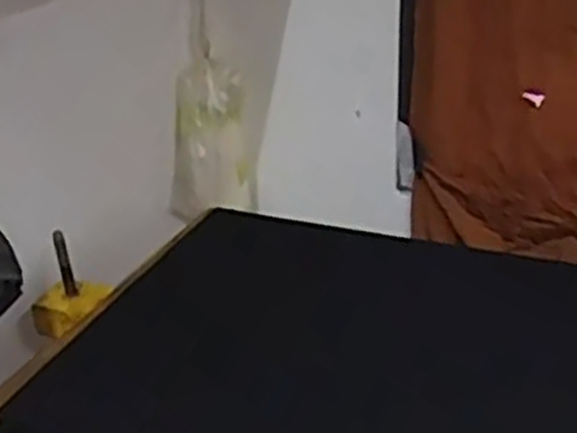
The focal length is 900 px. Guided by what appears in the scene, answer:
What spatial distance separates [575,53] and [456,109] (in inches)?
6.71

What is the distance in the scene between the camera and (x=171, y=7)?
47.24 inches

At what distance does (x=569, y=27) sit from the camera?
1.015 m

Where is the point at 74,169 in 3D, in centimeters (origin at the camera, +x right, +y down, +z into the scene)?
(-28.6, -6.2, 121.6)

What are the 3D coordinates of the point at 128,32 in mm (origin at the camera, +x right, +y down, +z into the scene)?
(-211, -244, 1205)

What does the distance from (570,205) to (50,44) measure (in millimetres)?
699

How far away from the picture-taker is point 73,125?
1204 mm

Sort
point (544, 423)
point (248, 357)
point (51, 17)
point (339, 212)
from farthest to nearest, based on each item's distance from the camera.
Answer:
point (339, 212) > point (51, 17) > point (248, 357) > point (544, 423)

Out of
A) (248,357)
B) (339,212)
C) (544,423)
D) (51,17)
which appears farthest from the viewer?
(339,212)

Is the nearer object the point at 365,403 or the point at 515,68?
the point at 365,403

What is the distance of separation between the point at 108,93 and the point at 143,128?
66mm

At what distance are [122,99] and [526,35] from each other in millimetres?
539

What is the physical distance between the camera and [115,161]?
1.241m

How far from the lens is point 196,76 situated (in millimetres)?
1235

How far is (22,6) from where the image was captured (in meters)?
1.149

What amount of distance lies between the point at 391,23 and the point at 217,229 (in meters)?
0.352

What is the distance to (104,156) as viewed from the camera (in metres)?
1.236

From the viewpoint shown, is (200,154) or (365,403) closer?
(365,403)

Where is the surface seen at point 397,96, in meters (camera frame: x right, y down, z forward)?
(0.144, -0.159, 1.182)

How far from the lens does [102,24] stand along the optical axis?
46.83 inches

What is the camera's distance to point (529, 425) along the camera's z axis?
894 millimetres

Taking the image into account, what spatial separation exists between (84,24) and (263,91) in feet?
0.829

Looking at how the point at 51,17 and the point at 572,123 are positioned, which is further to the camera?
the point at 51,17
